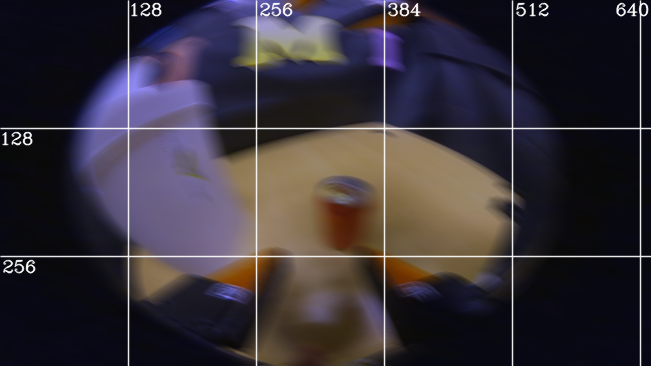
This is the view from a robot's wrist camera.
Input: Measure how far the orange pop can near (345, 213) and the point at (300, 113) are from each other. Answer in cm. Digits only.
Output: 50.4
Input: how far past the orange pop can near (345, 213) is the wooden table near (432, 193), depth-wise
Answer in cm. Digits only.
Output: 14.3
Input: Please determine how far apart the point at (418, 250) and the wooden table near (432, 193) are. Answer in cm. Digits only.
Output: 17.4
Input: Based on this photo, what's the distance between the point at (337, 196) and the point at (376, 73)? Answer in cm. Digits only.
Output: 71.7
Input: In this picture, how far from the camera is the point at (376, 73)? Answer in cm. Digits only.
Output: 53.0
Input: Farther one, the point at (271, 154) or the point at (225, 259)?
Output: point at (271, 154)
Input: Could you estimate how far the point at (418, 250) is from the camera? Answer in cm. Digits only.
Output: 21.0
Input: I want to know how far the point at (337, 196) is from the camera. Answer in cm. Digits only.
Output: 17.5
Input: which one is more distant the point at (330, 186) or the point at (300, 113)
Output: point at (300, 113)
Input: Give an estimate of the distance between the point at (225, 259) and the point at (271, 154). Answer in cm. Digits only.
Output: 40.5
